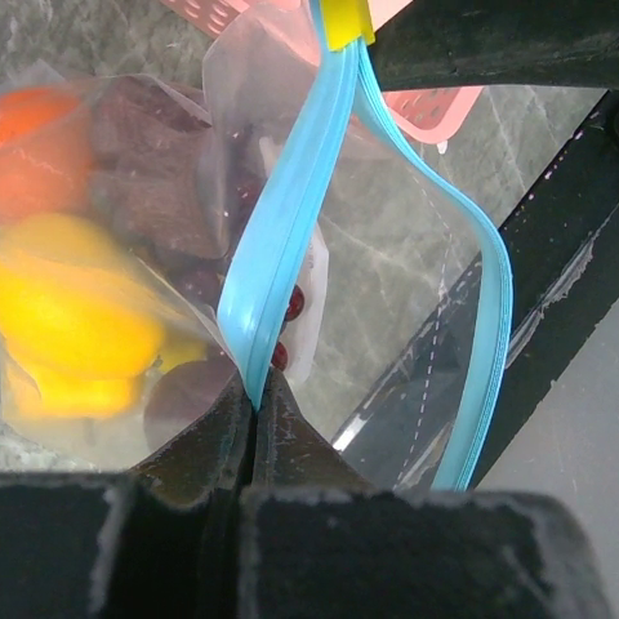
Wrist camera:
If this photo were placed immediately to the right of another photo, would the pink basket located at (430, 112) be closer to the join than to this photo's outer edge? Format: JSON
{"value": "no"}
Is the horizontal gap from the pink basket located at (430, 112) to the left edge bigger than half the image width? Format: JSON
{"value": "yes"}
